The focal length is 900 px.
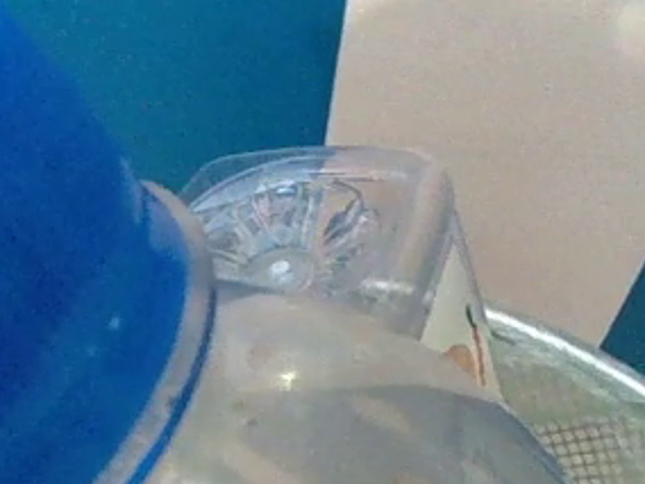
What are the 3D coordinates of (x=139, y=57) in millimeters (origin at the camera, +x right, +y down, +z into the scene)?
(-64, -64, 307)

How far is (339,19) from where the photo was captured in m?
0.284

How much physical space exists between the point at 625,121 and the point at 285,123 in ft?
0.375

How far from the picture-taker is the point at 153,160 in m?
0.338

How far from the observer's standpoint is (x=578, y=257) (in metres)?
0.339

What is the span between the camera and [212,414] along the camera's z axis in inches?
2.70

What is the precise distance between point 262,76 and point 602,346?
180mm

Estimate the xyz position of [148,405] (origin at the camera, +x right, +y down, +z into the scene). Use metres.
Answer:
(-0.013, 0.012, 0.065)

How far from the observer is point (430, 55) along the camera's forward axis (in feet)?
0.948

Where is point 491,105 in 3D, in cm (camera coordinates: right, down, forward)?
(5.6, -4.5, 29.9)

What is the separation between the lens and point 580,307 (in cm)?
35.8

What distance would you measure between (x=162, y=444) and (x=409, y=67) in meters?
0.242

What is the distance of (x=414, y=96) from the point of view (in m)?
0.300

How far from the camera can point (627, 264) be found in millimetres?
337

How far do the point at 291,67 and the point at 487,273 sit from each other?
116mm

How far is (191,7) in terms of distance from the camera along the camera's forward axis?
0.290 meters

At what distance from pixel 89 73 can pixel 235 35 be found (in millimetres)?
59
